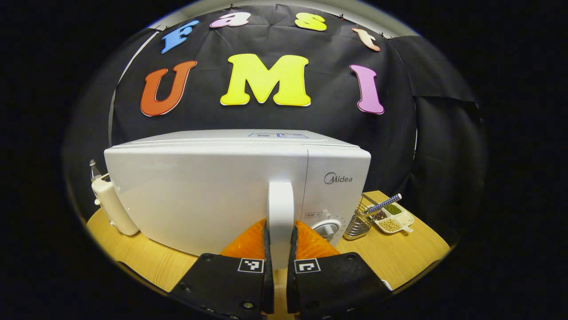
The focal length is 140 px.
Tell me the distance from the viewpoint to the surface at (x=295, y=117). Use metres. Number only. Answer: 0.506
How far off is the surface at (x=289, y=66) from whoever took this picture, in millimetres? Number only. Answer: 455
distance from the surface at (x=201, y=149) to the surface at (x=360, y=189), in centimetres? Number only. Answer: 16.4
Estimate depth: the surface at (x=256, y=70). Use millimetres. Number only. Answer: 439
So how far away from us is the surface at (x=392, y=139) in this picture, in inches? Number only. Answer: 22.2
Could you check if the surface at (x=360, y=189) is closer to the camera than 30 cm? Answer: Yep.
